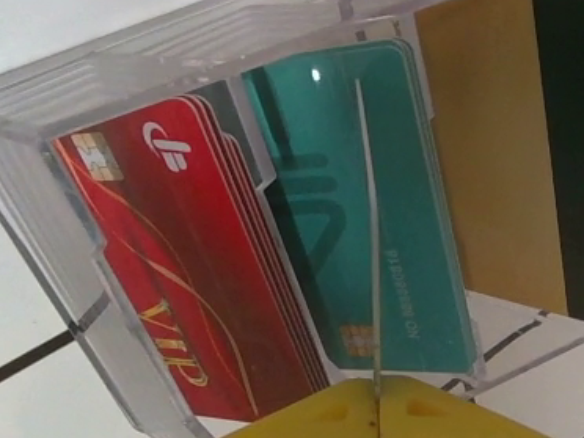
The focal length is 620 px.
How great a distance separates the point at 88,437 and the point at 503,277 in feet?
0.403

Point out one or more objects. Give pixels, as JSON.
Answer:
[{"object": "clear tray", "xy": [18, 140]}]

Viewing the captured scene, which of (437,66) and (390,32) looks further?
(437,66)

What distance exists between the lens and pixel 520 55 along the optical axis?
0.391 ft

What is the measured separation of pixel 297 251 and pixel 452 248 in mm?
35

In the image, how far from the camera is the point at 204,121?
0.111 metres

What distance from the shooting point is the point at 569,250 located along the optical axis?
14.1cm

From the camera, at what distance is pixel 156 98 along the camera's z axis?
108mm

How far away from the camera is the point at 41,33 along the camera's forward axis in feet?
0.458

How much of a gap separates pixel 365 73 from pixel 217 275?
5.2 centimetres

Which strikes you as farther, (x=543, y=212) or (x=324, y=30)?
(x=543, y=212)

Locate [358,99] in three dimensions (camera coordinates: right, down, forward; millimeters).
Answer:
(13, -23, 117)

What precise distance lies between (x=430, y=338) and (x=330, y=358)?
0.088 feet

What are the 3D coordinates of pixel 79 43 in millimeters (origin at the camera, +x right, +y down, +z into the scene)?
(-47, -40, 143)

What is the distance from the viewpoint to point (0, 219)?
0.497ft

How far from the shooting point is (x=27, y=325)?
0.538ft

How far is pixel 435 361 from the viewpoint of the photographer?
153mm
